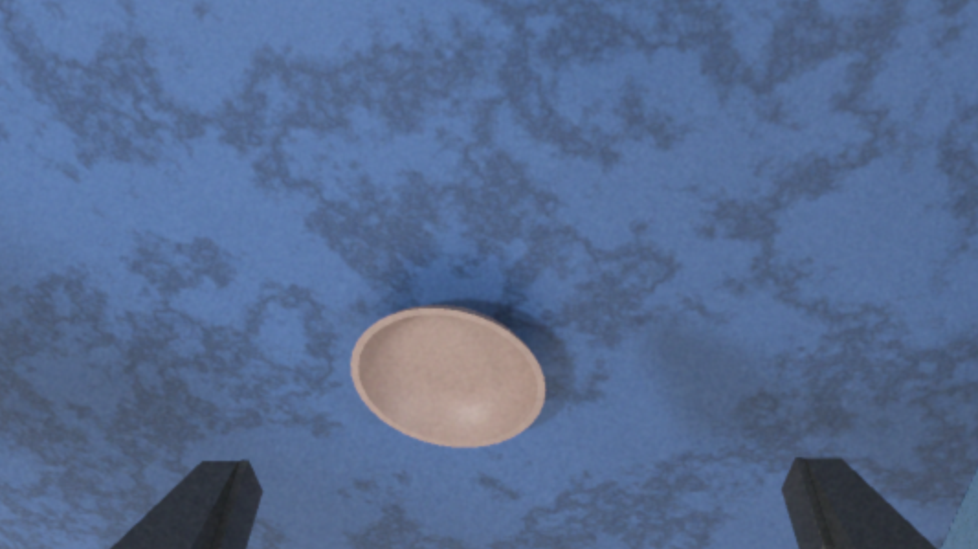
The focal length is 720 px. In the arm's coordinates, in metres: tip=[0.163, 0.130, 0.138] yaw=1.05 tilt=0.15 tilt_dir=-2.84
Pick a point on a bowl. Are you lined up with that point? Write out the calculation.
Bowl: pixel (448, 377)
Spot straight below the gripper: (566, 139)
Error right in the picture ≈ -0.045 m
Error up in the picture ≈ -0.112 m
Picture right, in the arm's axes = (cos(yaw), sin(yaw)) = (cos(1.05), sin(1.05)) = (0.498, 0.867)
Picture up, in the arm's axes = (-sin(yaw), cos(yaw)) = (-0.867, 0.498)
Move = error right · picture right + error up · picture up = -0.045 · (0.498, 0.867) + (-0.112) · (-0.867, 0.498) = (0.075, -0.095) m
Goal = tip + move = (0.163, 0.130) + (0.075, -0.095) = (0.238, 0.035) m
Length of the move = √(0.075² + (-0.095)²) = 0.121 m
Lined up (within 0.02 m)? 0.121 ≥ 0.02, so no
